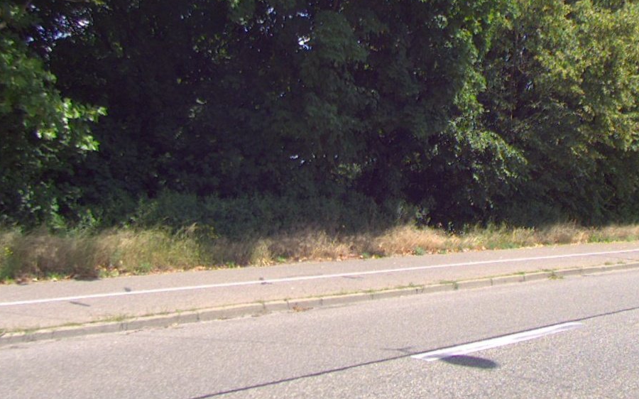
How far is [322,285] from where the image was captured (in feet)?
35.9

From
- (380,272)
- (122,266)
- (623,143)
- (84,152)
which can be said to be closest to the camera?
(122,266)

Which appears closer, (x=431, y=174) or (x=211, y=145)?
(x=211, y=145)

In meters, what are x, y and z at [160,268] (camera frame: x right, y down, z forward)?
(-2.72, 1.13, 12.05)

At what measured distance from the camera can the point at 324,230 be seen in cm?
1575

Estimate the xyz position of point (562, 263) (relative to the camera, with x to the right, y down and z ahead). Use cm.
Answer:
(507, 129, 1469)

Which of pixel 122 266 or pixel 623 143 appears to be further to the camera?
pixel 623 143

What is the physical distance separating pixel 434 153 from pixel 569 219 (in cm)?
661

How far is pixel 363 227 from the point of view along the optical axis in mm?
16686

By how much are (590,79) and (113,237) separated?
640 inches

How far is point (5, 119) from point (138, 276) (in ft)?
12.4

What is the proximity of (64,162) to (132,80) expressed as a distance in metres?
2.43

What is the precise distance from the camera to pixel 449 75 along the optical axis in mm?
15749

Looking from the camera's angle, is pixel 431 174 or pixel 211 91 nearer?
pixel 211 91

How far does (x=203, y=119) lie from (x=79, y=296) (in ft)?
23.1

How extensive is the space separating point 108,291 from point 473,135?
11427mm

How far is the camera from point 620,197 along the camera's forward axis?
23468mm

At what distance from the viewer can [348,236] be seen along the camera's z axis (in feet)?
51.8

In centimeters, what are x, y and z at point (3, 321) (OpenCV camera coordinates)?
(-353, 131, 787)

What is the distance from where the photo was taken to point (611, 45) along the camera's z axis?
19711mm

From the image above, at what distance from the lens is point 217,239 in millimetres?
13874

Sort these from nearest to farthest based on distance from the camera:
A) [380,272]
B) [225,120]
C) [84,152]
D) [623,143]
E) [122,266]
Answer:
[122,266] → [380,272] → [84,152] → [225,120] → [623,143]

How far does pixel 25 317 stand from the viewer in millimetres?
8071
